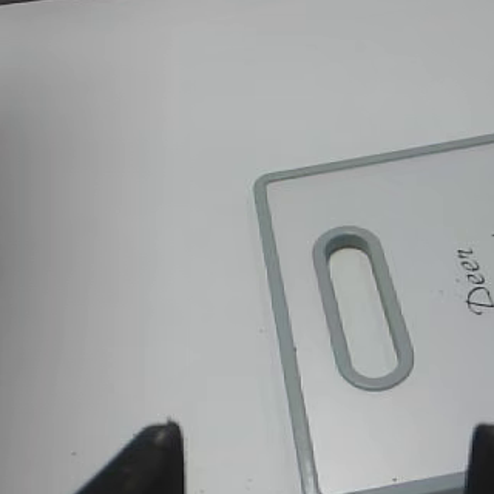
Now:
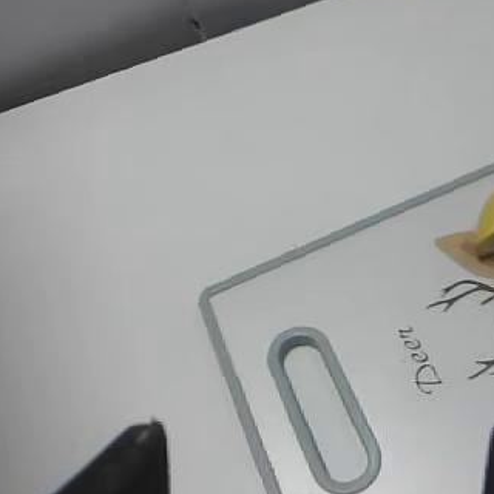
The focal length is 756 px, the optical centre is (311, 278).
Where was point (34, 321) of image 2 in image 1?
[83, 171]
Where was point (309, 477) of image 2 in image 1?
[332, 365]
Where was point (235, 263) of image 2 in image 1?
[300, 159]
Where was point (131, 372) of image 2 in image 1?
[169, 235]
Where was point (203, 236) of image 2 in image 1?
[273, 130]
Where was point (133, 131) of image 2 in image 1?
[226, 29]
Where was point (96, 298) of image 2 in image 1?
[151, 163]
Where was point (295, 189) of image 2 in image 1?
[378, 106]
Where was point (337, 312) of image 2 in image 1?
[396, 221]
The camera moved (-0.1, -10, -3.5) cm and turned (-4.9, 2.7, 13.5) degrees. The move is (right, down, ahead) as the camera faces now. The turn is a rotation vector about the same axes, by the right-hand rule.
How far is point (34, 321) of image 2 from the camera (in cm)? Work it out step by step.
Match in image 1: (83, 171)
Lens distortion: small
Without the rotation = (83, 171) rotated by (4.9, -2.7, -13.5) degrees = (14, 165)
Parallax in y = 165 − 321 = -156 px
Pixels from centre = 165 − 278 = -113 px
Depth = (focal length × move down − pixels from centre × move ahead) / parallax = (756 × (-10) − (-113) × (-3.5)) / (-156) = (-7560 − 395.5) / (-156) = -7955.5 / (-156) = 51.0 cm
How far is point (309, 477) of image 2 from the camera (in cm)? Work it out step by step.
Match in image 1: (332, 365)
Lens distortion: small
Without the rotation = (332, 365) rotated by (4.9, -2.7, -13.5) degrees = (309, 297)
Parallax in y = 297 − 477 = -180 px
Pixels from centre = 297 − 278 = 19 px
Depth = (focal length × move down − pixels from centre × move ahead) / parallax = (756 × (-10) − 19 × (-3.5)) / (-180) = (-7560 − (-66.5)) / (-180) = -7493.5 / (-180) = 41.6 cm
